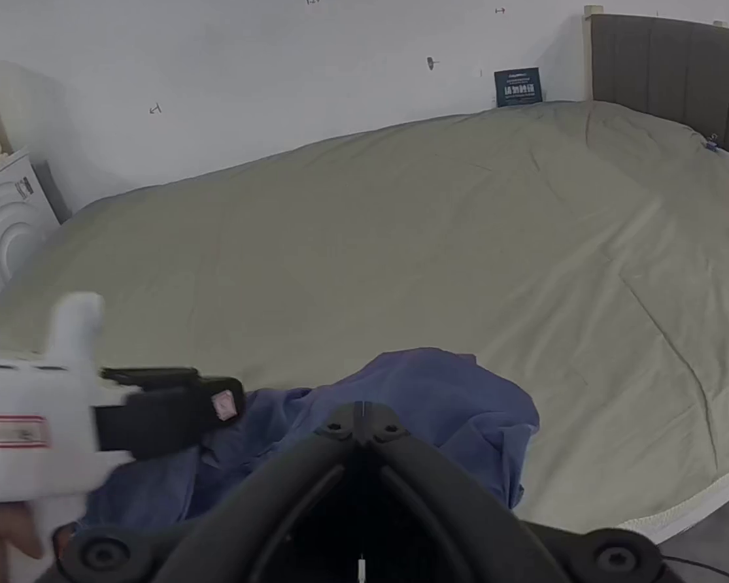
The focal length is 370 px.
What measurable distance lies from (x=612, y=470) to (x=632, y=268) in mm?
284

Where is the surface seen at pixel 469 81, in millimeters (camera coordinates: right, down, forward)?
(361, -705, 1090)

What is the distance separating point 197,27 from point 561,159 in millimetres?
1151

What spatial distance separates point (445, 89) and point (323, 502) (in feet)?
4.234

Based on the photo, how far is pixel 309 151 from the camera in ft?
3.427

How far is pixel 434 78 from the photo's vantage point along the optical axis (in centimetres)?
108.2

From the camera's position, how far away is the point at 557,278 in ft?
1.440

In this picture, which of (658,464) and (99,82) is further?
(99,82)

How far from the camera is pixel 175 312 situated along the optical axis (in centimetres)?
54.4

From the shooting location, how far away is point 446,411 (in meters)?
0.264

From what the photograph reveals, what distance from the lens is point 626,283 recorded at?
1.310 feet

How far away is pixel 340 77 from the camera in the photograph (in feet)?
3.496

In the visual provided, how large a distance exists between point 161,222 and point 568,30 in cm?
145.8

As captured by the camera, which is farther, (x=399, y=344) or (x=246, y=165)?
(x=246, y=165)

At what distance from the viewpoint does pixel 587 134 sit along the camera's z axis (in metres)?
0.751

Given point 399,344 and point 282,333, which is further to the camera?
point 282,333

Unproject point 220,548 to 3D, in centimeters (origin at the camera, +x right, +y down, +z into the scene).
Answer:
(-2.4, 4.4, 5.0)

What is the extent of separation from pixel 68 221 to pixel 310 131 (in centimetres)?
97.9

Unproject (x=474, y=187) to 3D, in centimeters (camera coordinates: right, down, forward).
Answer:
(20.8, -19.3, 66.0)

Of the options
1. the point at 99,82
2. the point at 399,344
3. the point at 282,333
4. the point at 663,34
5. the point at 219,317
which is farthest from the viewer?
the point at 99,82

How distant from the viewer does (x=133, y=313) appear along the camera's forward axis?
0.560 meters

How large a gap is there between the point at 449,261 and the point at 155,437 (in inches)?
16.81

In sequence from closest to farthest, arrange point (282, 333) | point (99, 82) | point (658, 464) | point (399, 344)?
1. point (658, 464)
2. point (399, 344)
3. point (282, 333)
4. point (99, 82)
